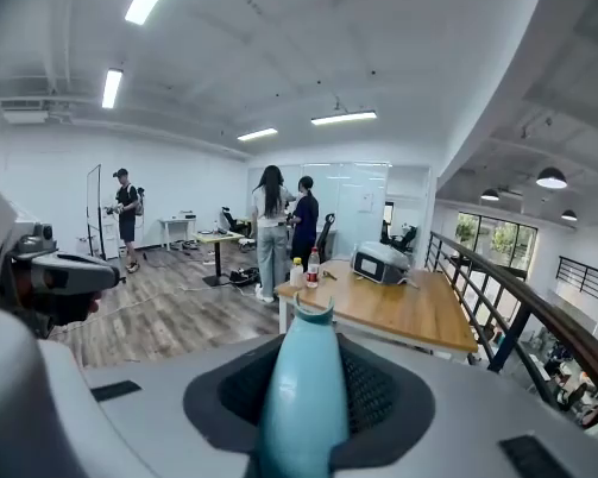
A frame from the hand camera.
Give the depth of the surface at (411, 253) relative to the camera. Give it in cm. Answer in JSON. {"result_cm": 455.3}
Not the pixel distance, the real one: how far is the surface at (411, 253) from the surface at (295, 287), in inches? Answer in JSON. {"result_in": 190.3}
